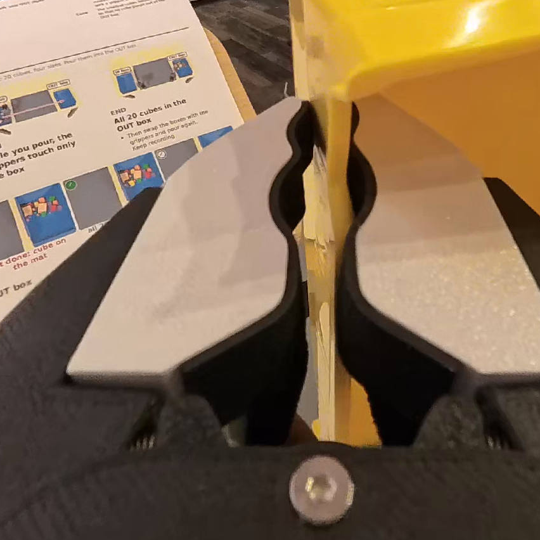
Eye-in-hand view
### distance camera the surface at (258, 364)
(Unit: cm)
Close to 8 cm.

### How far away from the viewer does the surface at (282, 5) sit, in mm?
Somewhere near 3959 mm.

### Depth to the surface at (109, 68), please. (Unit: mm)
It's 384 mm away.

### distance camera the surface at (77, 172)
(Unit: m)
Around 0.37 m.

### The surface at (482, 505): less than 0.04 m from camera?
No

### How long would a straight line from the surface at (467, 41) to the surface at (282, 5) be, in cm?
My estimate is 448 cm.

